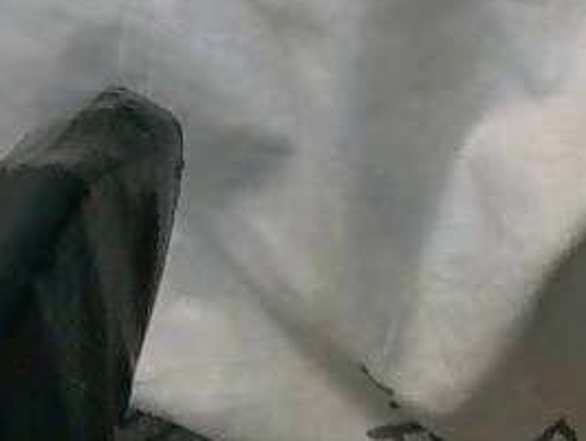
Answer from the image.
**Which object lies further away from the lens, pixel (441, 375) or pixel (254, 413)?**
pixel (254, 413)

**Is pixel (443, 84) more than 0.3 meters from where the picture was taken?**
nope

**Is the separation between pixel (221, 102) and the camera under 0.4 meters?**
yep

